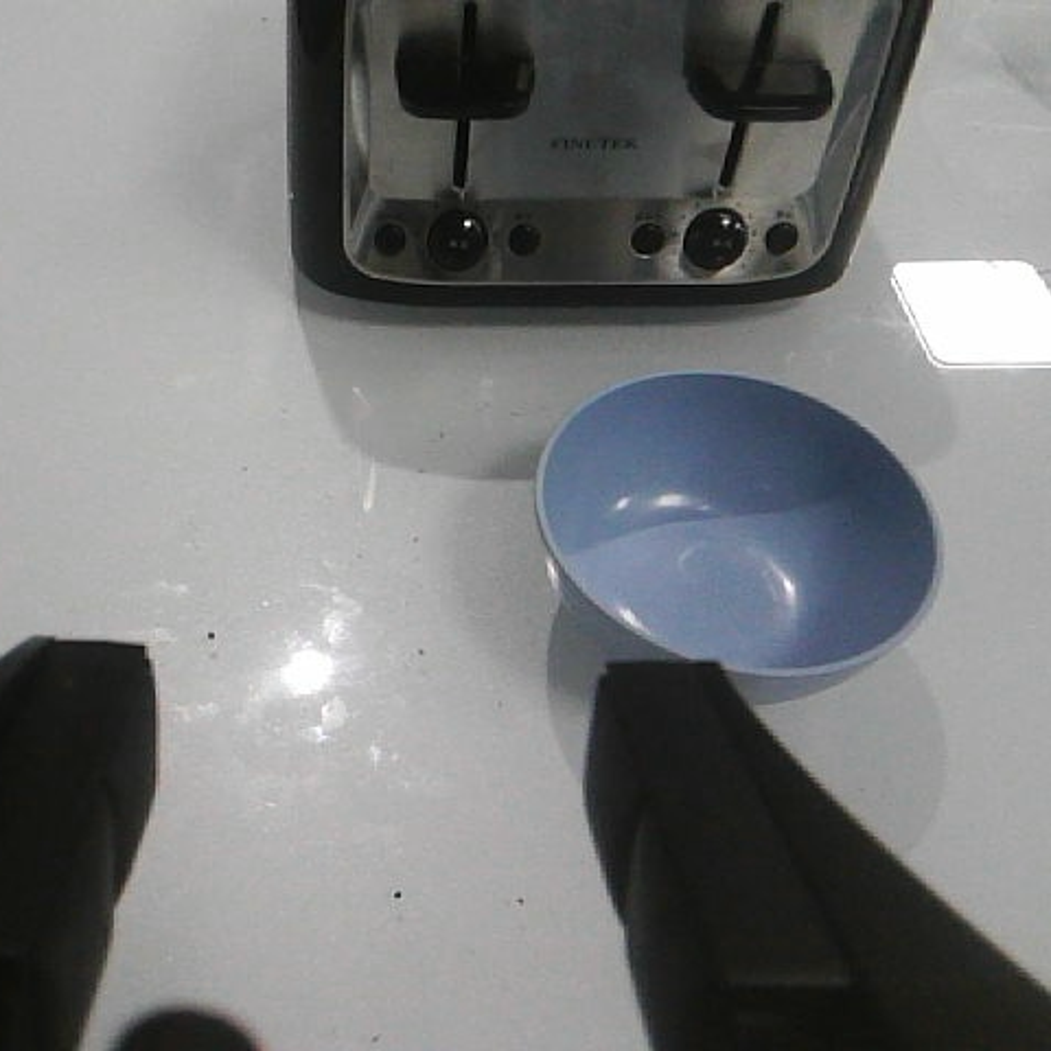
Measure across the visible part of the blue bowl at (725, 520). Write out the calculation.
Actual span ≈ 13.2 cm
Edge pixels: (537, 492), (937, 555)
Span in pixels = √((937 - 537)² + (555 - 492)²) = 405 px
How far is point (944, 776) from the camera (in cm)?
36.4
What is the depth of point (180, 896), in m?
0.336
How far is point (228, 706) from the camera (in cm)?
37.9
